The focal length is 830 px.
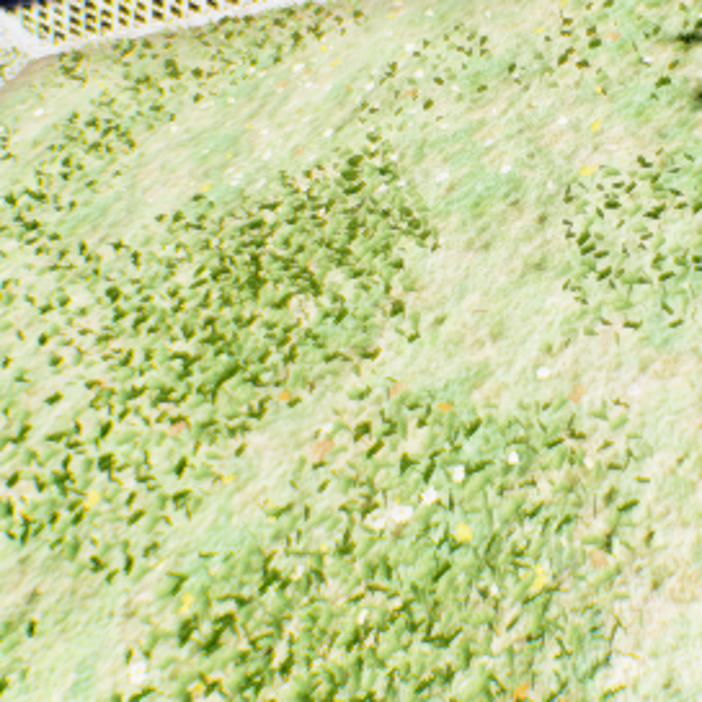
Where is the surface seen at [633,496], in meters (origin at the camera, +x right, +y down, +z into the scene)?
(1.22, 0.62, 3.56)

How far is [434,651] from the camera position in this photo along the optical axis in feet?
11.9

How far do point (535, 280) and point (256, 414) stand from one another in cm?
173

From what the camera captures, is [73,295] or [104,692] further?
[73,295]

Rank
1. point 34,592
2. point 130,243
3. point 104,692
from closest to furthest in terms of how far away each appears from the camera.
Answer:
1. point 104,692
2. point 34,592
3. point 130,243

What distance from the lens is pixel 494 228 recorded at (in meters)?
5.07

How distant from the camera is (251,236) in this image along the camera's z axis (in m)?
6.33

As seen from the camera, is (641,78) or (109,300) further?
(109,300)

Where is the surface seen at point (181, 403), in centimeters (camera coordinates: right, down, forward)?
(-96, 27, 549)

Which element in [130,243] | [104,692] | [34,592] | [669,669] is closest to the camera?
[669,669]

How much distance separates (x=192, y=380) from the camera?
5584 millimetres

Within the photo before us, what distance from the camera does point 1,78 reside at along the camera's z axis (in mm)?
11787

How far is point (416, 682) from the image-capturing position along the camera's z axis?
358 cm

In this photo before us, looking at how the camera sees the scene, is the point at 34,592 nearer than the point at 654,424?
No

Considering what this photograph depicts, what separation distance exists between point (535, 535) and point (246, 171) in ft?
14.3

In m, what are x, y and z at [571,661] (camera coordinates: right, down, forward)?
(0.87, 1.16, 3.33)

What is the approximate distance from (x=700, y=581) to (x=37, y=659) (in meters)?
3.24

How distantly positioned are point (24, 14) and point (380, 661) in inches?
423

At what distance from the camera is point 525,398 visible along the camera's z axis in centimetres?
417

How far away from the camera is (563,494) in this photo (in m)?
3.75

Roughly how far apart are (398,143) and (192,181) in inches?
79.4

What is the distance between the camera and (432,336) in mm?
4765

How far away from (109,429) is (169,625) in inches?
61.1
